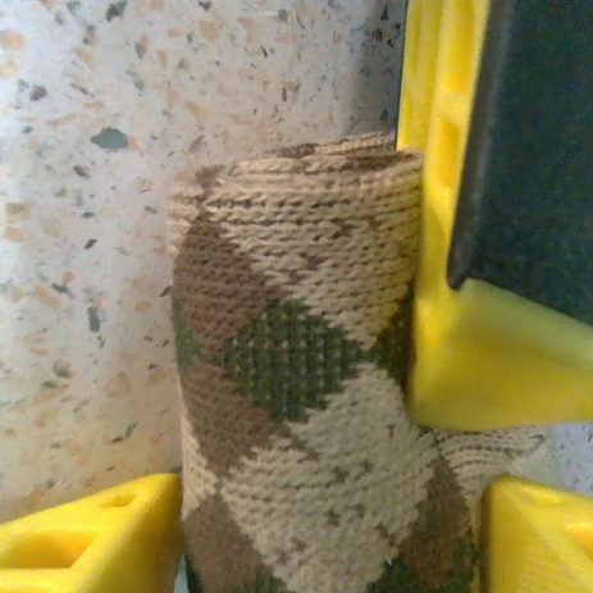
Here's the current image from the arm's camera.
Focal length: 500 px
<question>In this picture, how far from the camera is the brown-and-tan argyle sock at (305, 372) (metres)? Number only.</question>
<answer>0.064</answer>
<question>Horizontal and vertical move so the jaws point at the brown-and-tan argyle sock at (305, 372) (metres)?</question>
<answer>0.003 to the left / 0.037 up</answer>
